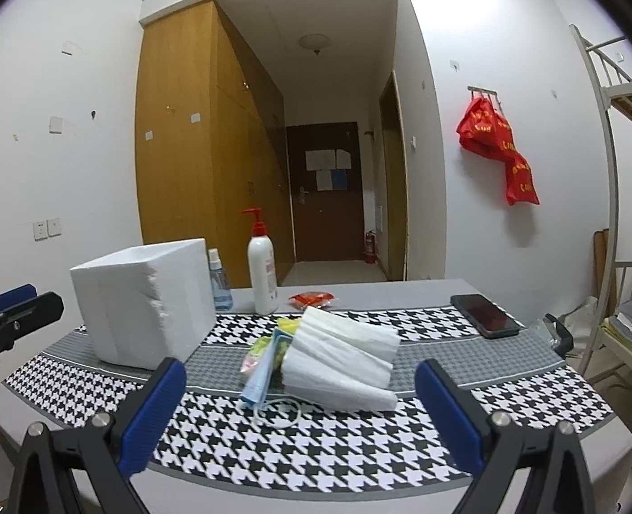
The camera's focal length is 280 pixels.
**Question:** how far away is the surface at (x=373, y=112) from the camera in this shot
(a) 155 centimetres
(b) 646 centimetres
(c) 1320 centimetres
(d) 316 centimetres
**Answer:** d

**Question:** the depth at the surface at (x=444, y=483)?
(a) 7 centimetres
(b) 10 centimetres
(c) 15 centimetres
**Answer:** c

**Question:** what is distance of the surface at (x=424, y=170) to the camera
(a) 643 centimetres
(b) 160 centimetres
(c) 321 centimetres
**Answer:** b

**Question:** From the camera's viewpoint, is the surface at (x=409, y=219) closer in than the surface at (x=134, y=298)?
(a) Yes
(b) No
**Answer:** b

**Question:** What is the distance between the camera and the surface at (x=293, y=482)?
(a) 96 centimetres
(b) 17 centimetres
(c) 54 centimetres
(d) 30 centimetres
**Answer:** b

